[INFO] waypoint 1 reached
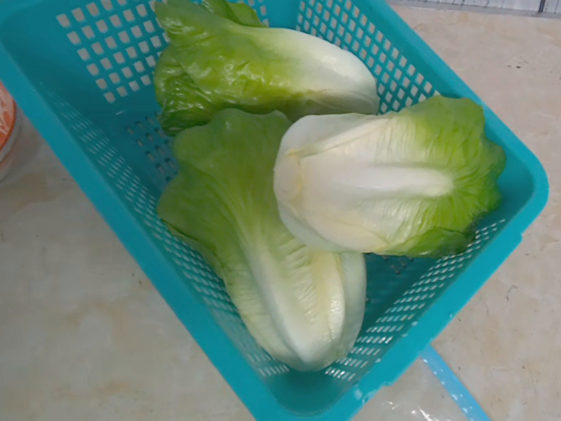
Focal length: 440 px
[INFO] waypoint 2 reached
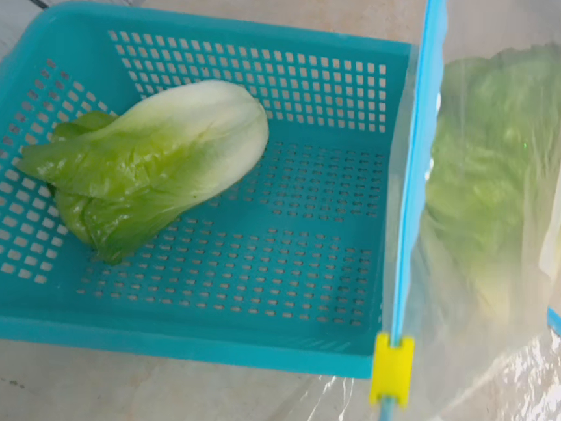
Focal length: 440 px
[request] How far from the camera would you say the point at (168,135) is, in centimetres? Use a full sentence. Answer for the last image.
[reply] The distance between the lens and the point at (168,135) is 36.8 centimeters.
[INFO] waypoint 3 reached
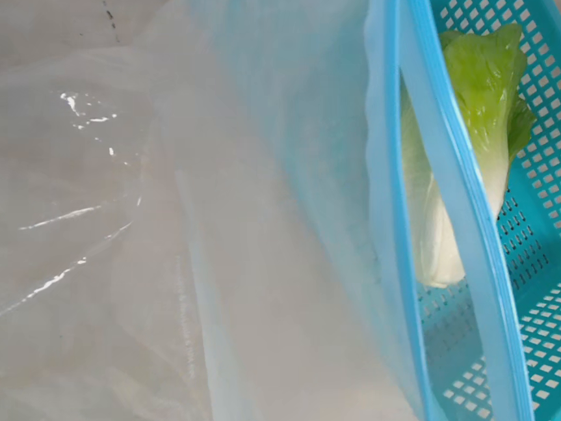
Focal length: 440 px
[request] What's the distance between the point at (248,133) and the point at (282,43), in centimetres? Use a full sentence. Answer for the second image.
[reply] The segment joining the point at (248,133) and the point at (282,43) has a length of 7.7 centimeters.
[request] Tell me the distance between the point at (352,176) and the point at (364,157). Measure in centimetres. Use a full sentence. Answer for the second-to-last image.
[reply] The Euclidean distance from the point at (352,176) to the point at (364,157) measures 2.4 centimeters.
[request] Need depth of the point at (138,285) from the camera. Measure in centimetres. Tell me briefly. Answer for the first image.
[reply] The depth of the point at (138,285) is 38.5 centimeters.
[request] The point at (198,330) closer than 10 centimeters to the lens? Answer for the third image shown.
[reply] no
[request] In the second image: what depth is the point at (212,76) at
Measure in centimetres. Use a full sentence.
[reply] Along the camera's viewing axis, the point at (212,76) is 43.1 centimeters out.
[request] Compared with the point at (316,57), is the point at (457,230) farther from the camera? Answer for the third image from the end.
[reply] no
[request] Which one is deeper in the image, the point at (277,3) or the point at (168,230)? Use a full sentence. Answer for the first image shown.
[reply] Between the point at (168,230) and the point at (277,3), the object deeper in the scene is the point at (277,3).
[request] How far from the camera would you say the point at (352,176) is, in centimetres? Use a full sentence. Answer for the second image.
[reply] Looking through the camera, the point at (352,176) is about 42.4 centimeters away.
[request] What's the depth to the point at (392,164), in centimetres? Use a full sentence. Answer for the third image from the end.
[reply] From where the picture was taken, the point at (392,164) is about 24.9 centimeters away.
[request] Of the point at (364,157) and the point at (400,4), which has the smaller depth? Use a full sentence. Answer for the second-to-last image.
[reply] Looking at the point at (364,157) and the point at (400,4), the camera sits closer to the point at (364,157).
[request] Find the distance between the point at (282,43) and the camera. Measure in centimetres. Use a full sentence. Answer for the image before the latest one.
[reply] Measured from the camera, the point at (282,43) is 38.1 centimeters away.
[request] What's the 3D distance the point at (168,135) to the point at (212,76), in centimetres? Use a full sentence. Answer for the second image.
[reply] Measured in 3D, the distance from the point at (168,135) to the point at (212,76) is 9.1 centimeters.
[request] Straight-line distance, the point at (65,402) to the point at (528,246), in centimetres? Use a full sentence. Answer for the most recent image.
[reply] The vector from the point at (65,402) to the point at (528,246) has a length of 35.1 centimeters.
